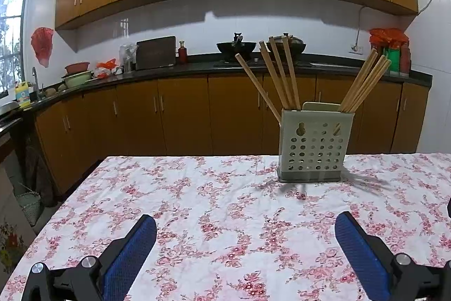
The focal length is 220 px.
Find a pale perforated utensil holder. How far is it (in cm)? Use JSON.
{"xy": [311, 152], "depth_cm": 38.9}
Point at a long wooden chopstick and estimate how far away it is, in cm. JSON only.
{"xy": [265, 53], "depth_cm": 28.9}
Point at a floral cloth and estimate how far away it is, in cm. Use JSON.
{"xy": [245, 284], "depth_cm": 22.1}
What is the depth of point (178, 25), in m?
1.72
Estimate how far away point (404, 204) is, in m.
0.33
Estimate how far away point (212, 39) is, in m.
1.78
